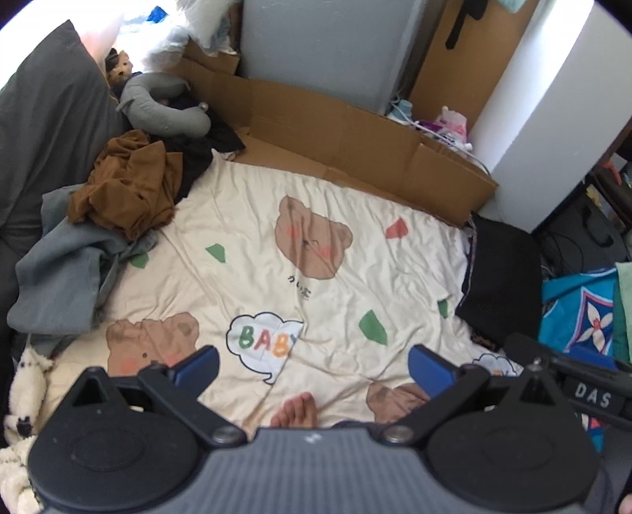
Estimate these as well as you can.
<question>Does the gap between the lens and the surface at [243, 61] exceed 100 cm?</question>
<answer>no</answer>
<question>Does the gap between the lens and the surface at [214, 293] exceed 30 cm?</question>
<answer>yes</answer>
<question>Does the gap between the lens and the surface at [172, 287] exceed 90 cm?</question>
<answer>no</answer>
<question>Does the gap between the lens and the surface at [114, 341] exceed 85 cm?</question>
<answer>no</answer>
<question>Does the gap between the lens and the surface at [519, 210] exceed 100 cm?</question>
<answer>no</answer>
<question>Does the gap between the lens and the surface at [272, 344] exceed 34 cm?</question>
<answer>yes</answer>
